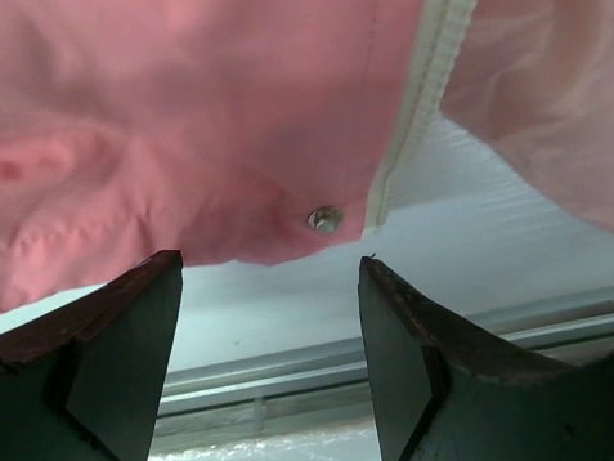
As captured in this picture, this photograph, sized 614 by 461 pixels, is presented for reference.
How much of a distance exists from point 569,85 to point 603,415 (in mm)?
95

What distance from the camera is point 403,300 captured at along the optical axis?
0.106 meters

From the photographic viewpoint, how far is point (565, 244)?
176 millimetres

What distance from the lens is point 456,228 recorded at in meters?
0.171

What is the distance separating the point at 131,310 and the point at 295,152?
2.23 inches

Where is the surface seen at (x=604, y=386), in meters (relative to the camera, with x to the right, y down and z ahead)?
(0.023, 0.012, 0.040)

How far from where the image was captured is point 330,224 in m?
0.154

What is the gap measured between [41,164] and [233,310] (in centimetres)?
8.5

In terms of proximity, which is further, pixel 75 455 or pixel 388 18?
pixel 388 18

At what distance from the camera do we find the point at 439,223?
170 mm

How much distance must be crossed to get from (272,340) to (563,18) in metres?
0.142

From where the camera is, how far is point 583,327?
198 mm

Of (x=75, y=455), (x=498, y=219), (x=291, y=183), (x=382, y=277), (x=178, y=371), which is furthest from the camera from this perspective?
(x=178, y=371)

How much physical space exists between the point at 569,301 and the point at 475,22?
0.417ft

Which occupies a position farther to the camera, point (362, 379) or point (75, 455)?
point (362, 379)

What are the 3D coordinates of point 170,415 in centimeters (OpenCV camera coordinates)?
(-5.9, 7.9, 21.7)

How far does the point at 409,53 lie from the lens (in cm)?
10.7

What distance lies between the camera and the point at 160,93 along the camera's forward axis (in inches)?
4.58

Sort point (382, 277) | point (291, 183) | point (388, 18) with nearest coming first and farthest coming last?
point (388, 18)
point (382, 277)
point (291, 183)

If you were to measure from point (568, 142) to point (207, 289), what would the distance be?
4.79 inches

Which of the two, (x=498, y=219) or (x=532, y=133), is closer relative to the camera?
(x=532, y=133)

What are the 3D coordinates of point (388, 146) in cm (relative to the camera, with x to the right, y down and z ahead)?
(2.1, -2.2, 13.0)

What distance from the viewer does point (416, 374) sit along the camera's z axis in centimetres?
8.1
